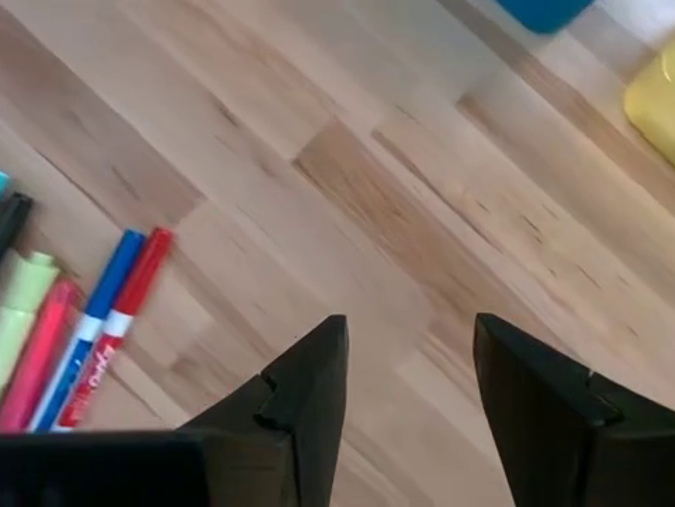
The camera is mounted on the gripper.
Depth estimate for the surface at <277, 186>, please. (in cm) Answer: about 26 centimetres
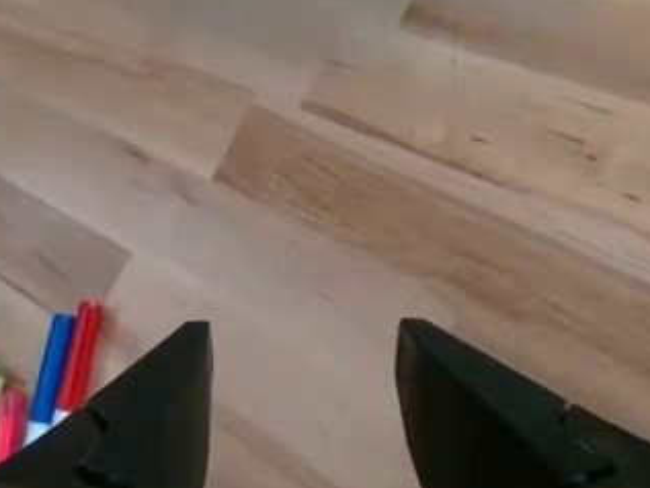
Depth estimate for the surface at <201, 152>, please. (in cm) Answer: about 30 centimetres
